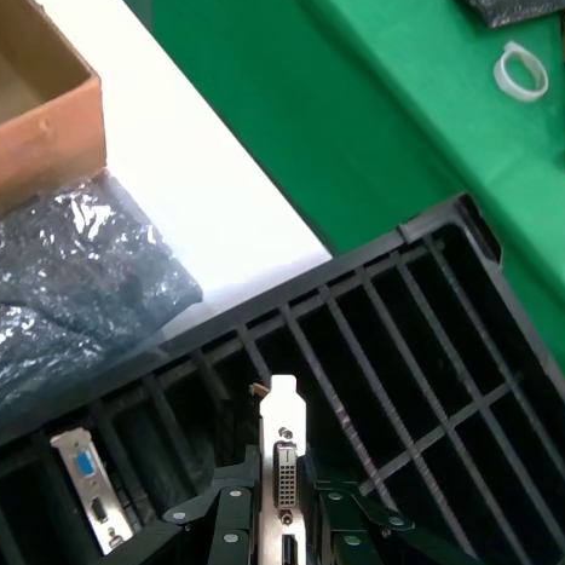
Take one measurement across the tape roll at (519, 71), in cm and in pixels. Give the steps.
Real size ~ 9.4 cm
Edges: (499, 59), (547, 91)
Apparent size = sqrt((547 - 499)**2 + (91 - 59)**2) = 58 px
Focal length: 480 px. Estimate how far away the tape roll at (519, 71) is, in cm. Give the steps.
Distance = focal length * real size / apparent size = 480 * 9.4 / 58 = 77.8 cm
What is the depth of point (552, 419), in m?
0.400
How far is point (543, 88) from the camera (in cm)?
73.8
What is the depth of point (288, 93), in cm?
83.7
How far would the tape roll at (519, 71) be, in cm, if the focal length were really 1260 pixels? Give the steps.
Distance = focal length * real size / apparent size = 1260 * 9.4 / 58 = 204.2 cm
